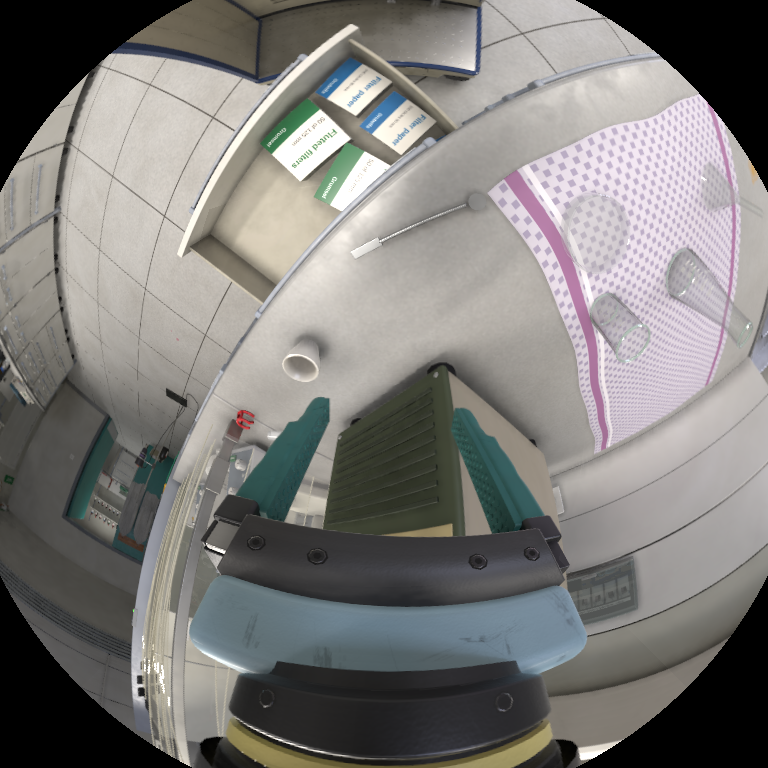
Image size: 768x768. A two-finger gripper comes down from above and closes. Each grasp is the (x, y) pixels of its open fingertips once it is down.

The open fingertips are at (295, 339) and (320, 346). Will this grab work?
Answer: No

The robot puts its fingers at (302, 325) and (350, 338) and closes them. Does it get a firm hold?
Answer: No

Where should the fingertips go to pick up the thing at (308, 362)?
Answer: [[283, 342], [330, 361]]

